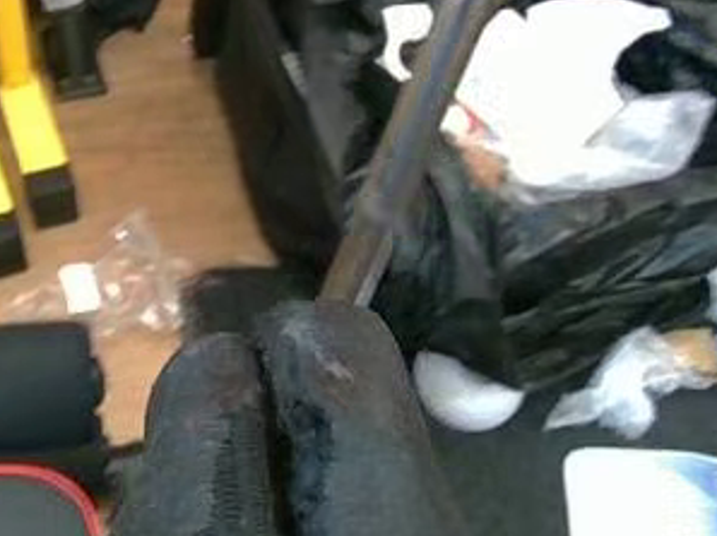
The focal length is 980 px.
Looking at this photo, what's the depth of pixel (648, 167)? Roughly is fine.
Approximately 90 cm.
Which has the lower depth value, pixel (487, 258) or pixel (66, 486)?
Pixel (66, 486) is closer to the camera.
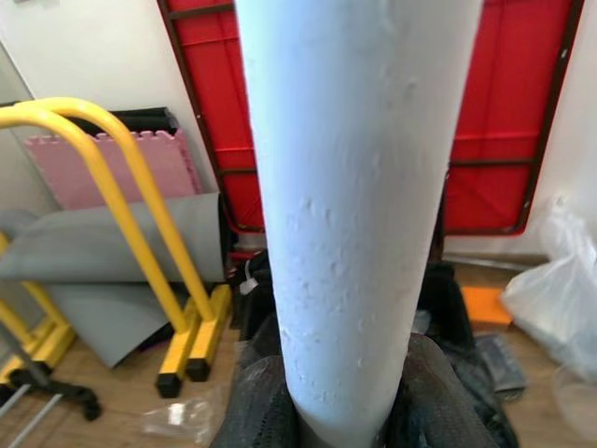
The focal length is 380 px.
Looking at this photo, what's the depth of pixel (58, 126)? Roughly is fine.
Approximately 72 cm.
